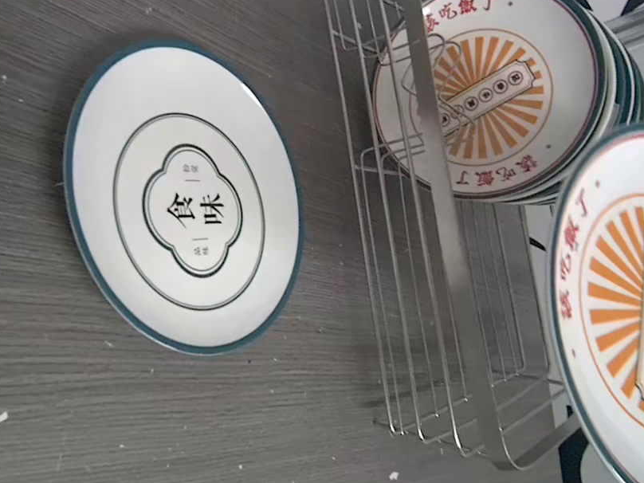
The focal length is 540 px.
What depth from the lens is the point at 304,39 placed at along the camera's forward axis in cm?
45.9

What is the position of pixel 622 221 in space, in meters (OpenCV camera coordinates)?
(0.146, -0.010, 0.295)

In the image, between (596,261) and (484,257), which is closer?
(596,261)

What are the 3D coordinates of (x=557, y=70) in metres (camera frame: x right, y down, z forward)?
(0.179, -0.127, 0.453)

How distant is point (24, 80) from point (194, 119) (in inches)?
4.31

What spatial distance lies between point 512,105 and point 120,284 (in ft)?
1.13

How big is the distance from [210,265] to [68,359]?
105mm

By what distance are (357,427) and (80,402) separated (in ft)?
0.76

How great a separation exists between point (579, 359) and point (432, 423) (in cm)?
27.0

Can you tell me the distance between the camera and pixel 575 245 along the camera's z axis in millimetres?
274

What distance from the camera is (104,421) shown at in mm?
264

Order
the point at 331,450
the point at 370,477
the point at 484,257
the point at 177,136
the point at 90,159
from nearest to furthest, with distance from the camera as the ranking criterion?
the point at 90,159, the point at 177,136, the point at 331,450, the point at 370,477, the point at 484,257

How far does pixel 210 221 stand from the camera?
0.34 m

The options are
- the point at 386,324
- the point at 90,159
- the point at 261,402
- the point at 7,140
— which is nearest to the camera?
the point at 7,140

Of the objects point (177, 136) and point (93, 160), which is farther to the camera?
point (177, 136)

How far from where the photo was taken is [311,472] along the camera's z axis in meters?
0.38

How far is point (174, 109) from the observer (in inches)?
12.94

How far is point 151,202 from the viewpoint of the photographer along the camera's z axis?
303mm

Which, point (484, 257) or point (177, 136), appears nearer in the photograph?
point (177, 136)

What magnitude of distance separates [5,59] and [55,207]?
0.248 ft

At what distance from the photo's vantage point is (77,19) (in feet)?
0.94

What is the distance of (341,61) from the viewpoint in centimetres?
49.8

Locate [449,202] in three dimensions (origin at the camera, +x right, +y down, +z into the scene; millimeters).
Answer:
(78, -24, 361)
